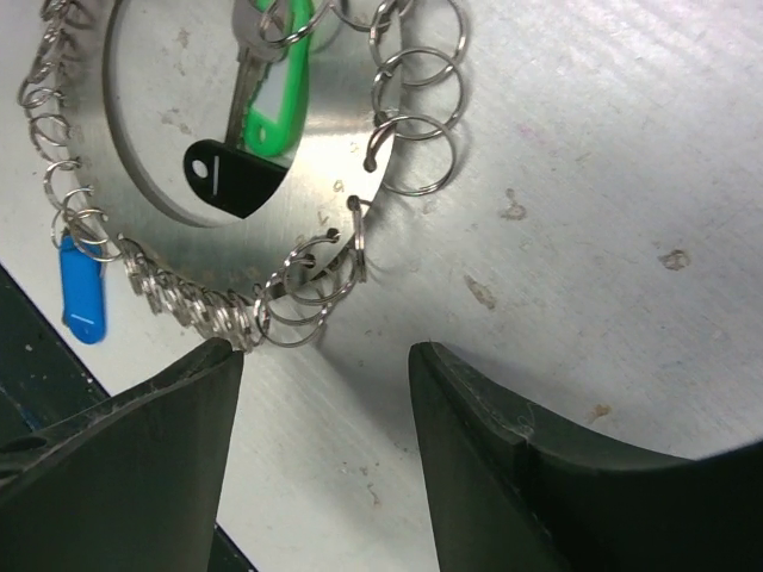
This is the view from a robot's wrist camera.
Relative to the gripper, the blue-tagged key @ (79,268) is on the left.
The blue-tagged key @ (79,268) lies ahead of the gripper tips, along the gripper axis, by 6.3 cm.
